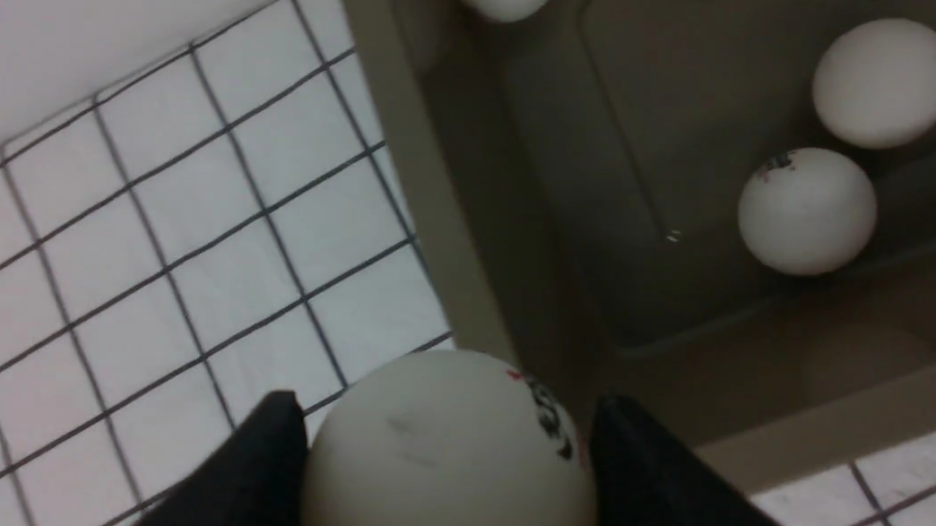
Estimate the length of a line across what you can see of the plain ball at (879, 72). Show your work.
Actual size ≈ 4.1 cm
Opposite edges: (857, 27), (913, 139)
Size in pixels = √((913 - 857)² + (139 - 27)²) = 125 px
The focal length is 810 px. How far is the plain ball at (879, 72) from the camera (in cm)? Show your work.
Depth = focal length · actual size / size in pixels = 810 · 4.1 / 125 = 26.6 cm
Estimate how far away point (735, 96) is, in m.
0.301
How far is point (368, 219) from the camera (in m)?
0.326
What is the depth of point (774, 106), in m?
0.297
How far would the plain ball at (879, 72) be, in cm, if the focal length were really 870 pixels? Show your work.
Depth = focal length · actual size / size in pixels = 870 · 4.1 / 125 = 28.5 cm
